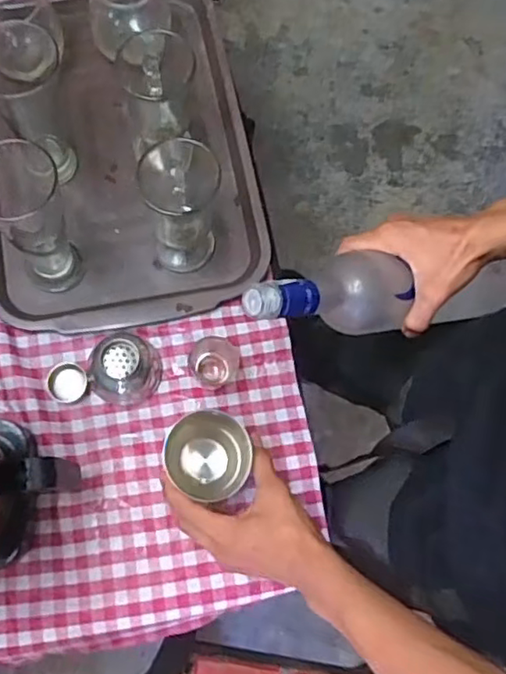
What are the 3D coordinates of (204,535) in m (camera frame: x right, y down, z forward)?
(-0.042, 0.161, 0.493)

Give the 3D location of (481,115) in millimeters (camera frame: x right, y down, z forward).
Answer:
(538, -534, 1528)

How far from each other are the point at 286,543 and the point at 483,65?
145.0 cm

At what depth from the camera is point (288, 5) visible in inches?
60.77

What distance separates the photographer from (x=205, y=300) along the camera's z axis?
0.622m

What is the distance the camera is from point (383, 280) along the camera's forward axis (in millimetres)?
525

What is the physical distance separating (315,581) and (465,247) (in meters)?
0.290

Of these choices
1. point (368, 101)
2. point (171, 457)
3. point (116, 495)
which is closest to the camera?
point (171, 457)

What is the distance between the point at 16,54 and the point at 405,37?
1.179 m

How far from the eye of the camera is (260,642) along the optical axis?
3.691 feet

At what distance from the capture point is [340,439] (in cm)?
130.1

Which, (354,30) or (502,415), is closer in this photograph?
(502,415)

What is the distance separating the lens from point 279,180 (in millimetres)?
1430

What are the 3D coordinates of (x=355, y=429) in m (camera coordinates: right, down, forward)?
(0.207, 0.193, 1.315)

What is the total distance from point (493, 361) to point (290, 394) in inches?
8.08

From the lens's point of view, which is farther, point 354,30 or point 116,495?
point 354,30

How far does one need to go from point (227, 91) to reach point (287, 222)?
71.8 centimetres

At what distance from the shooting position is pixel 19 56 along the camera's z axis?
2.130 ft

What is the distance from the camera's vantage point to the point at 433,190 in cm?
145.7

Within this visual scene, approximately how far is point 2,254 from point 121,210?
0.451ft

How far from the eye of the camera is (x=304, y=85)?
1494 mm

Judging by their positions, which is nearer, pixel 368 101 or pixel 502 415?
pixel 502 415

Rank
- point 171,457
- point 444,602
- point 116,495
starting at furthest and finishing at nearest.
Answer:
point 116,495
point 171,457
point 444,602
